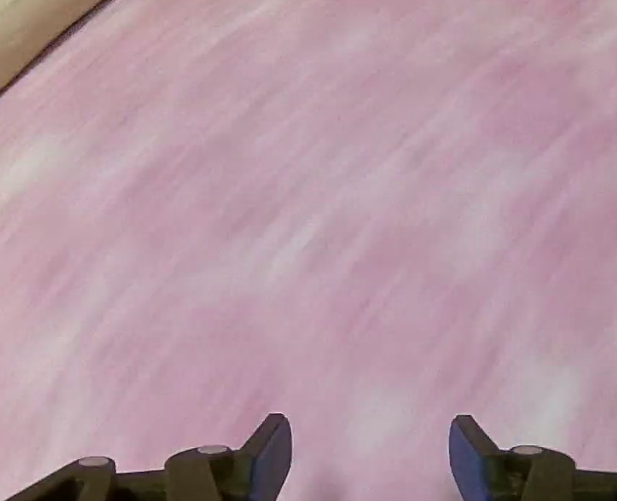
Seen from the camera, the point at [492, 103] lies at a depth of 321mm.
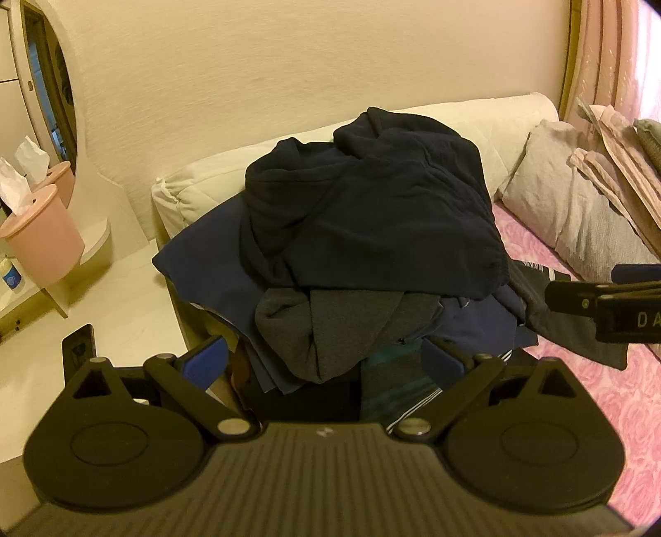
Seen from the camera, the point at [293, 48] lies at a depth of 512mm.
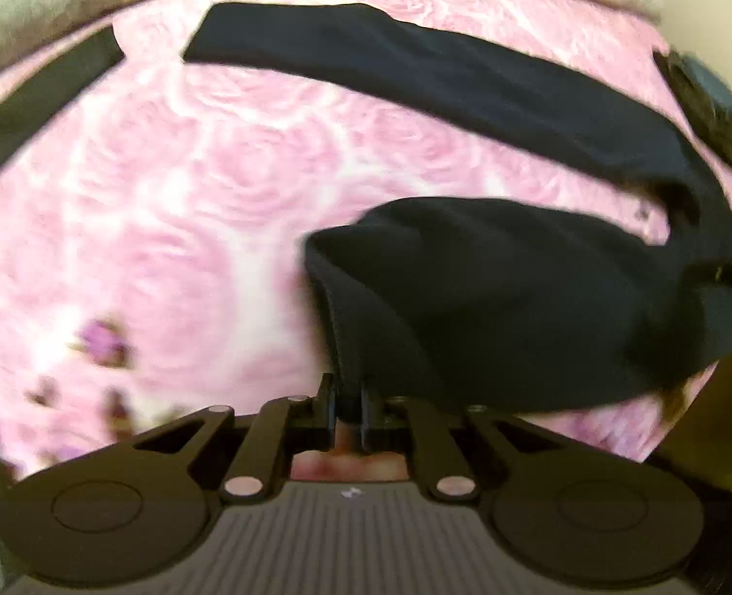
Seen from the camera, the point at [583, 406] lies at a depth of 259mm.
